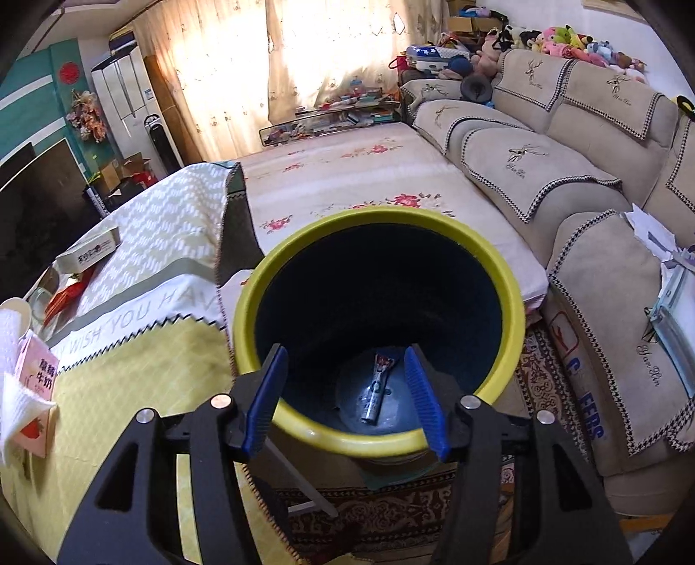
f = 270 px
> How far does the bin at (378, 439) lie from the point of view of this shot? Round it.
5 in.
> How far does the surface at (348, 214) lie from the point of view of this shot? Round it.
11 in.
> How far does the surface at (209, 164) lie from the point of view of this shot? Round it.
15 in.
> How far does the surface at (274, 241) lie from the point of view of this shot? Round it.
43 in.
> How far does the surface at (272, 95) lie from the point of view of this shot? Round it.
82 in.
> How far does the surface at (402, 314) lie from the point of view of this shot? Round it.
12 in.
